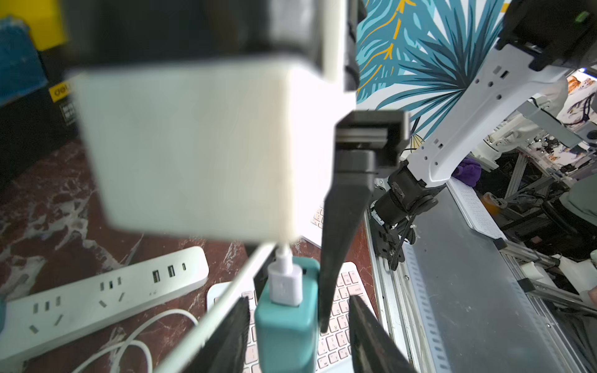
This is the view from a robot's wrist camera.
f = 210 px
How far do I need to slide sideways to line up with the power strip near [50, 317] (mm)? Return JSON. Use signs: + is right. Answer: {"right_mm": -208}
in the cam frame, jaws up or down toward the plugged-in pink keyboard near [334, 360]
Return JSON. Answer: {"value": "down"}
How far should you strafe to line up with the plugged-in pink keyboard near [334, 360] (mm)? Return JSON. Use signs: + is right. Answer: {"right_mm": 48}
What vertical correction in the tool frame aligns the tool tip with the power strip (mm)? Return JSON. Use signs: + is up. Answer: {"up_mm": -84}
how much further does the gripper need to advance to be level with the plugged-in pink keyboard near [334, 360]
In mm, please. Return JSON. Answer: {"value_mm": 82}
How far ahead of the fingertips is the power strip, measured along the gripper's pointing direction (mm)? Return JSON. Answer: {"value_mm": 47}
